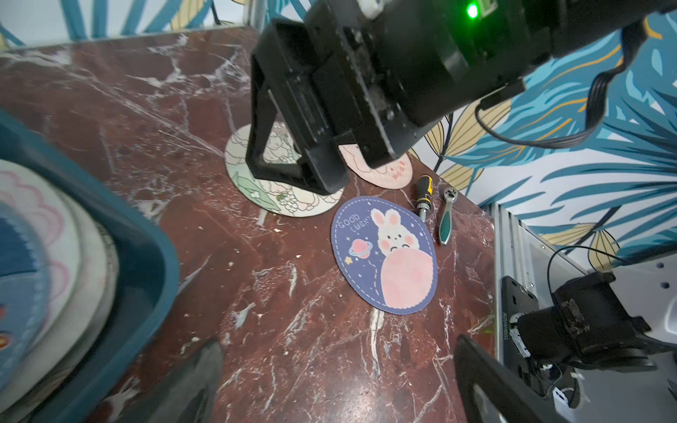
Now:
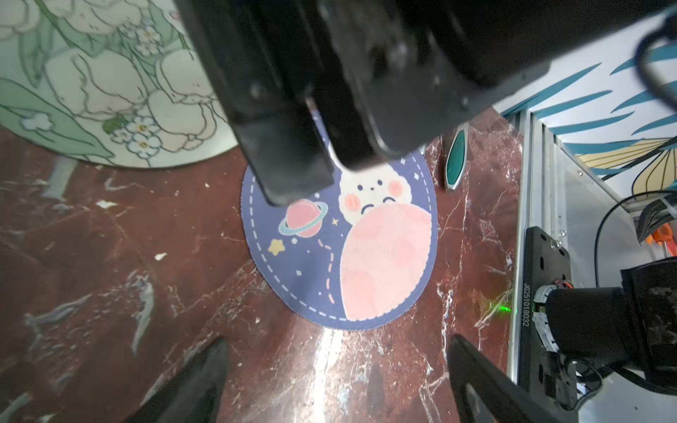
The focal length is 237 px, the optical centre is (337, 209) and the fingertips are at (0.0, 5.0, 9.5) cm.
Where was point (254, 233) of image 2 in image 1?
[337, 252]
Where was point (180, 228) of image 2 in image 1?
[305, 245]
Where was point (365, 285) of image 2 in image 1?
[395, 289]
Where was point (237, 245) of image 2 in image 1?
[330, 256]
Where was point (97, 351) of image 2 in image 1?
[276, 292]
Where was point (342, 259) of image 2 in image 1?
[381, 273]
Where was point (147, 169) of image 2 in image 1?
[292, 217]
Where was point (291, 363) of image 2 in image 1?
[358, 321]
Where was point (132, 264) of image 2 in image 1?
[287, 257]
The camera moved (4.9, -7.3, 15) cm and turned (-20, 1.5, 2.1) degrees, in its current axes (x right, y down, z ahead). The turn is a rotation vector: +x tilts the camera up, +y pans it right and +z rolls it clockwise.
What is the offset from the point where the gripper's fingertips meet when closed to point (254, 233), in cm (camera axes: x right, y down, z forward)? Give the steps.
Same point in image 1: (337, 252)
Lens distortion: small
With the camera's turn undone = (337, 252) rotated by (20, -1.5, -2.1) degrees = (331, 169)
Disparity in x = 331 - 254 = 77 px
Pixels from centre = 331 - 337 = -6 px
Depth = (focal length * move right - pixels from centre * move ahead) / disparity = (237 * 4.9 - (-6) * 15) / 77 = (1161.3 - (-90)) / 77 = 1251.3 / 77 = 16.3 cm
Right of the camera = (x - centre x) * depth / focal length = (254 - 337) * 16.3 / 237 = -5.7 cm
Down from the camera = (y - centre y) * depth / focal length = (233 - 209) * 16.3 / 237 = 1.7 cm
From the fingertips = (right, down, depth) - fingertips = (-5.7, 1.7, 16.3) - (0.0, 5.0, 9.5) = (-5.7, -3.3, 6.8) cm
Would closing now pinch that exact spot? no
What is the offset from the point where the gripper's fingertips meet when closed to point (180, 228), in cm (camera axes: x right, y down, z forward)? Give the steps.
Same point in image 1: (305, 245)
Lens distortion: small
With the camera's turn undone = (305, 245) rotated by (20, -1.5, -2.1) degrees = (298, 163)
Disparity in x = 298 - 180 = 118 px
Pixels from centre = 298 - 337 = -39 px
Depth = (focal length * move right - pixels from centre * move ahead) / disparity = (237 * 4.9 - (-39) * 15) / 118 = (1161.3 - (-585)) / 118 = 1746.3 / 118 = 14.8 cm
Right of the camera = (x - centre x) * depth / focal length = (180 - 337) * 14.8 / 237 = -9.8 cm
Down from the camera = (y - centre y) * depth / focal length = (228 - 209) * 14.8 / 237 = 1.2 cm
From the fingertips = (right, down, depth) - fingertips = (-9.8, 1.2, 14.8) - (0.0, 5.0, 9.5) = (-9.8, -3.8, 5.3) cm
Would closing now pinch that exact spot? no
